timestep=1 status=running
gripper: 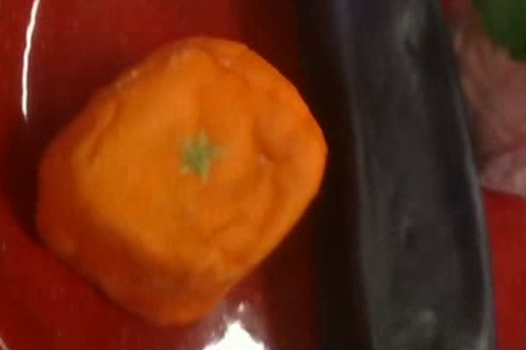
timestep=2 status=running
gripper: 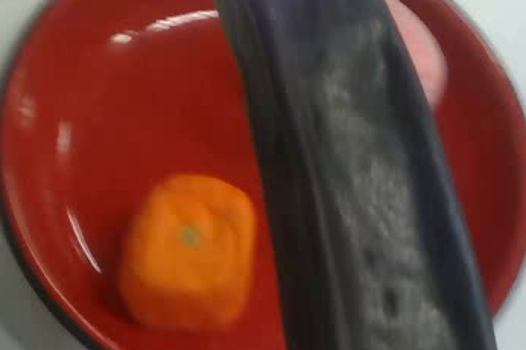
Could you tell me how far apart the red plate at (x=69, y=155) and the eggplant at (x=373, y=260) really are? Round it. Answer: About 27cm
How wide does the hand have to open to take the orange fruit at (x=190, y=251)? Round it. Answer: About 5cm
